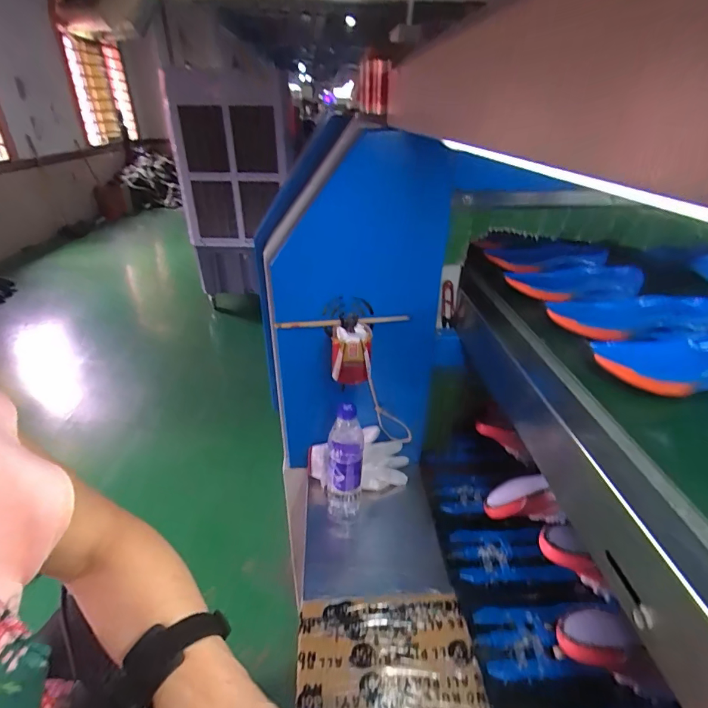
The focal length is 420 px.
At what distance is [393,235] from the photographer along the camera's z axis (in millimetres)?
707

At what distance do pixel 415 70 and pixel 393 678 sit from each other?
81.1cm

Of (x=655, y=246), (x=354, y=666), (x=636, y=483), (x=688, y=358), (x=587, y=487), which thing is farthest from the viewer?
(x=587, y=487)

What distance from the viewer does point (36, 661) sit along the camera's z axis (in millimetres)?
199

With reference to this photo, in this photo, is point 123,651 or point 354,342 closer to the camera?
point 123,651

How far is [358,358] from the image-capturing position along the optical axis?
2.195 ft

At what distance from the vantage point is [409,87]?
61.7cm

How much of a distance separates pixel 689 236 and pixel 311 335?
652 millimetres

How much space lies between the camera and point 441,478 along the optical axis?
894mm

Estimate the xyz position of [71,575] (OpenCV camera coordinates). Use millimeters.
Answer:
(-226, 177, 335)

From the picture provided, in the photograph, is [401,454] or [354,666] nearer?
[354,666]

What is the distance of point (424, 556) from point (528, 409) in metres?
0.364

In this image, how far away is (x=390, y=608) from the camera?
0.632 meters

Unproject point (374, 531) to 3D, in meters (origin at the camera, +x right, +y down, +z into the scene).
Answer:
(0.044, 0.374, 0.886)

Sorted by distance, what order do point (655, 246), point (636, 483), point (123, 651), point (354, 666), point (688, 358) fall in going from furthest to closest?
1. point (655, 246)
2. point (354, 666)
3. point (688, 358)
4. point (636, 483)
5. point (123, 651)

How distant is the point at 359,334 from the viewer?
695 mm

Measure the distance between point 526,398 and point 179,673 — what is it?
0.723m

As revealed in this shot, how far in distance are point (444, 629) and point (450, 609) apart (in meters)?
0.030

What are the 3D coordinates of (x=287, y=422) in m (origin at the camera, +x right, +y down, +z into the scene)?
(-0.134, 0.138, 0.842)

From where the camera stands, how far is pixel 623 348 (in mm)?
518

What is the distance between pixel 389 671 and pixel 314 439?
1.313ft

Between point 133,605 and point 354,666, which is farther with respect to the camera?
point 354,666

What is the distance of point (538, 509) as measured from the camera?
78.5 centimetres
